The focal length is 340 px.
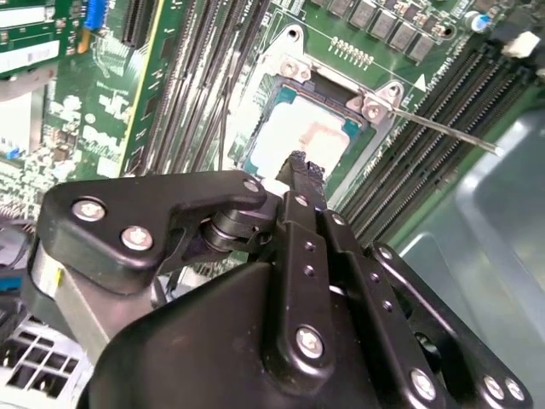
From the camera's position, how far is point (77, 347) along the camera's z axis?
0.822 ft

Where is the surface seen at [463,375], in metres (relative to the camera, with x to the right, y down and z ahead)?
(0.048, 0.043, 0.084)

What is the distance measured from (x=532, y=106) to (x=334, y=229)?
5.11 inches

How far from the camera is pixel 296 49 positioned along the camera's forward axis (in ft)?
0.516

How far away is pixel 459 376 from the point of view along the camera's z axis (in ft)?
0.279

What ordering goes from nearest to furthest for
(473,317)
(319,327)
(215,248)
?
(319,327) → (215,248) → (473,317)

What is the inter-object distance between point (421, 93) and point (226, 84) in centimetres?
9.7

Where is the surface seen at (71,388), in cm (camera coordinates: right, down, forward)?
(-13.7, 12.8, 23.0)

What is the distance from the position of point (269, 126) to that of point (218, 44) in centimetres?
4.5

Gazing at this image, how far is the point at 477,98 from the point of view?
0.163 meters

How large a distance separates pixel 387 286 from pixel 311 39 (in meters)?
0.118

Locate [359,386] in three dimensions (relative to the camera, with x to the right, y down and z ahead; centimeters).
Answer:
(1.8, 3.7, 6.7)

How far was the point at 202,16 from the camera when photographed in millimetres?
152

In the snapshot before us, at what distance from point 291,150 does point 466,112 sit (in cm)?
8.9

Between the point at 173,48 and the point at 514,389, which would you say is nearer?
the point at 514,389

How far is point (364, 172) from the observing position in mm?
192

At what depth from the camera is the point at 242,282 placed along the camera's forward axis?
7.8 cm

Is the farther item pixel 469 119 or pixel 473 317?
pixel 469 119

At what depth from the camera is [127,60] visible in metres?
0.168

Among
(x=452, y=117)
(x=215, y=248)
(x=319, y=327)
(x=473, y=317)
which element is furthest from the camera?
(x=452, y=117)

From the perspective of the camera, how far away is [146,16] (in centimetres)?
14.9
